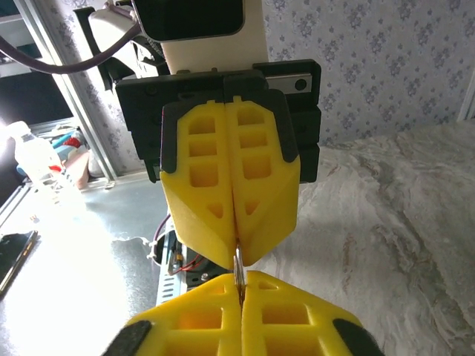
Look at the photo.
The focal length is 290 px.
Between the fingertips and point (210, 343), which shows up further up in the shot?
the fingertips
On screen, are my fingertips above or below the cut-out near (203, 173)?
below
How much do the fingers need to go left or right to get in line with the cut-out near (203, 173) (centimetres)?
left 1.4 cm
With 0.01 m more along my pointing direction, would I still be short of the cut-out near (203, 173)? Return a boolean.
true
